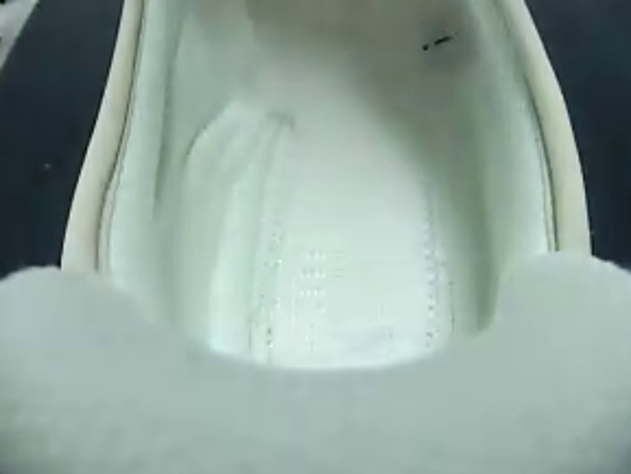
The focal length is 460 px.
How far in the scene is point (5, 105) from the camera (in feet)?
0.597

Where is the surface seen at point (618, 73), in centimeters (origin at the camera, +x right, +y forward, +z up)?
(13.5, 16.3, 6.7)

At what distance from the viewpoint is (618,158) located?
0.146m

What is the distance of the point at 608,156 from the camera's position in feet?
0.481

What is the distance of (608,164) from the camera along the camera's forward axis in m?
0.145

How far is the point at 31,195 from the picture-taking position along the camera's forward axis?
15.8 cm

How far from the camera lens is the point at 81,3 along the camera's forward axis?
0.212 m

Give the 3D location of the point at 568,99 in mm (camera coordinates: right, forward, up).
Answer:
(102, 159, 52)

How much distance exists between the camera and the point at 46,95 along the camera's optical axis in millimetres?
181

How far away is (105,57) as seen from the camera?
0.618ft

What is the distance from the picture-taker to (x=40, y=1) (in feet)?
0.721
